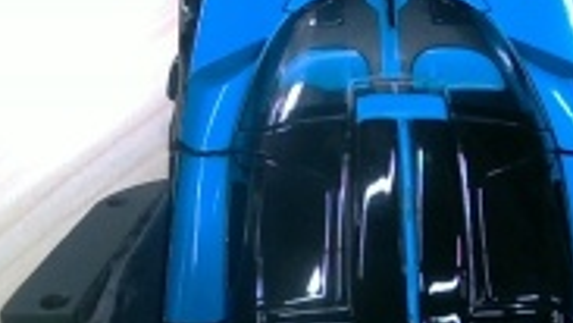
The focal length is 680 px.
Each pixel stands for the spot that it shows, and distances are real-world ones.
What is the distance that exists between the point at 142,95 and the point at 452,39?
0.193m

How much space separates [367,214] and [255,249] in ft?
0.044

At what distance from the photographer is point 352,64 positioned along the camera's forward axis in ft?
0.288

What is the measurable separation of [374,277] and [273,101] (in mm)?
26

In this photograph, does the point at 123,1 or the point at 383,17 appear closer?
the point at 383,17

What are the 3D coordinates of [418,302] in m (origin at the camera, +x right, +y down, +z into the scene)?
(0.014, 0.015, 0.071)

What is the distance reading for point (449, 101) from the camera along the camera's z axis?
0.082 metres

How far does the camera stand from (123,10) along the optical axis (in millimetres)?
296

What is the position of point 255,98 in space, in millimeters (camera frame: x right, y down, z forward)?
(-4, -8, 87)

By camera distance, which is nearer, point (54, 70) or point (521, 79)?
point (521, 79)

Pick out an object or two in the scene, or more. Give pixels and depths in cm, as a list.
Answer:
- car [399, 195]: 7.5 cm

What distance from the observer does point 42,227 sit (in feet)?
0.761

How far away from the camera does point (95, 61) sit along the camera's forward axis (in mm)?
278

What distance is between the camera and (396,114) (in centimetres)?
7.9

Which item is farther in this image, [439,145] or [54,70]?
[54,70]

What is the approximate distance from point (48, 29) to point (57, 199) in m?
0.087

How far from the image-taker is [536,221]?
3.01 inches

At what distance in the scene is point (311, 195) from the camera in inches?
3.05
